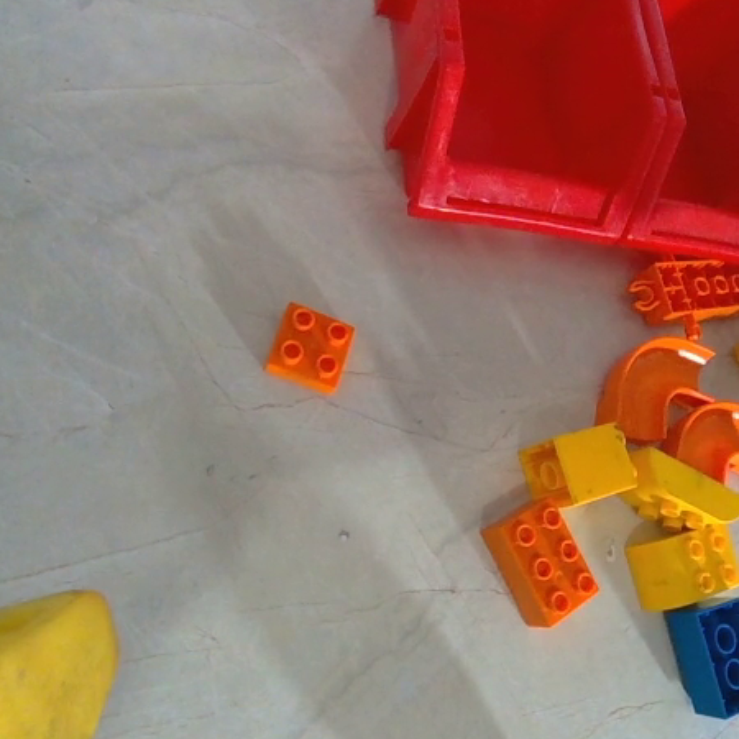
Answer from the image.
To reach the blue brick seen at (711, 641) from the image centre, should the gripper move away from or towards the image's left edge?
Answer: away from
If a robot that mixes up left and right were told to grab the one on the right in this view, which of the orange square brick seen at (314, 342) or the blue brick seen at (711, 641) would it grab?
Answer: the orange square brick
Measuring distance in pixels from the image's bottom edge, which of the blue brick seen at (711, 641) or the orange square brick seen at (314, 342) is farther?
Answer: the orange square brick
If this image were a map with north pointing up, which of the blue brick seen at (711, 641) or the orange square brick seen at (314, 342) would lie further north?
Answer: the orange square brick
